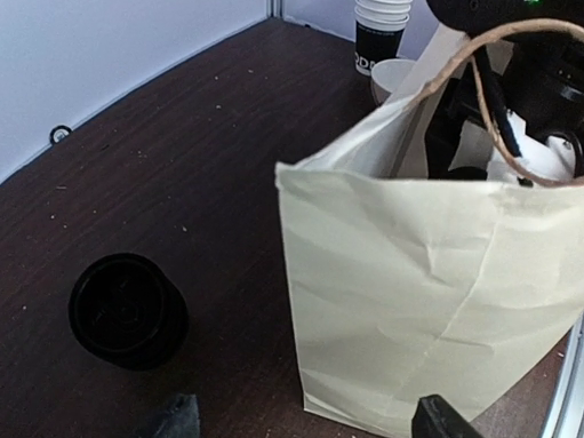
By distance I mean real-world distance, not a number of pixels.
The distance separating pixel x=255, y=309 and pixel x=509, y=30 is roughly 30.2cm.
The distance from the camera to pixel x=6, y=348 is 30.3cm.
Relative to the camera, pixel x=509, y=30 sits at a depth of 10.6cm.
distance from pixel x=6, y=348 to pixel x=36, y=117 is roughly 34.9cm
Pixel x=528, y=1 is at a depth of 10.1cm.
